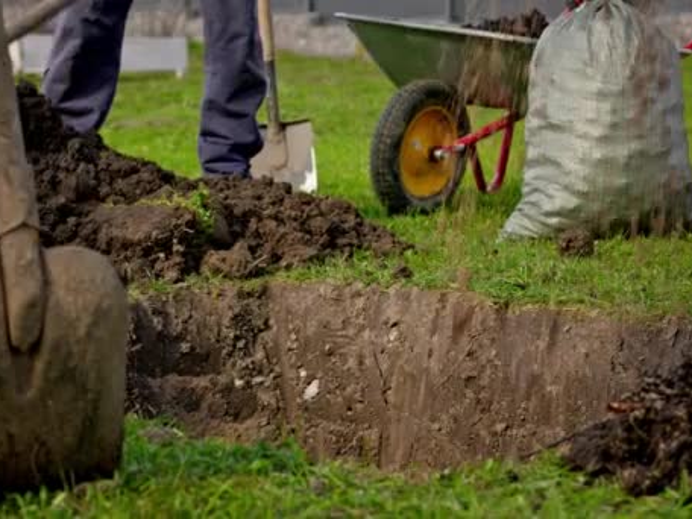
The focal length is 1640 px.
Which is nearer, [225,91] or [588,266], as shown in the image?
[588,266]

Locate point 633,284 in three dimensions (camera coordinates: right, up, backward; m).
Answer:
(0.87, -0.08, -5.00)

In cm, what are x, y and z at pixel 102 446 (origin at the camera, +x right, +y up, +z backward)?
(-46, -35, -305)

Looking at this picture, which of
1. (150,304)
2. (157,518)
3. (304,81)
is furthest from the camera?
(304,81)

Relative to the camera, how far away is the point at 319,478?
3.16 metres

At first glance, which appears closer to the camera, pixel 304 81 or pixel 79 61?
pixel 79 61

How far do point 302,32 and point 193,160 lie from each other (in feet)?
30.1

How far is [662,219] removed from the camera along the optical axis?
20.2 feet

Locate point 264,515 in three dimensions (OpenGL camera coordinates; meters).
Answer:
(-0.15, -0.46, -2.92)

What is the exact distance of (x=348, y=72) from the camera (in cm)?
1672

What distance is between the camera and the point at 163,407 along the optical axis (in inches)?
184

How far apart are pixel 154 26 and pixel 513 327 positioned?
15775mm

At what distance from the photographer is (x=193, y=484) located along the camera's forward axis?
3070 millimetres

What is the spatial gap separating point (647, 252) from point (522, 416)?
1283 millimetres

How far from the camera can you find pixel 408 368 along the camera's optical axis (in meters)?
4.94

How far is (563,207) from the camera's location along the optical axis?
613cm

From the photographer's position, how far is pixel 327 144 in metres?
10.8

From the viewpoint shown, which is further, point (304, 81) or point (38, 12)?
point (304, 81)

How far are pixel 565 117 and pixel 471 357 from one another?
1648 millimetres

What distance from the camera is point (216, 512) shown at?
9.61ft

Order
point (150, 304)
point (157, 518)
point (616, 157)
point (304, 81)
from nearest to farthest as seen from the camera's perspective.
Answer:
point (157, 518), point (150, 304), point (616, 157), point (304, 81)

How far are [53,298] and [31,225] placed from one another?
0.15 meters

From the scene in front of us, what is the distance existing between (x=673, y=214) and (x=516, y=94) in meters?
1.09
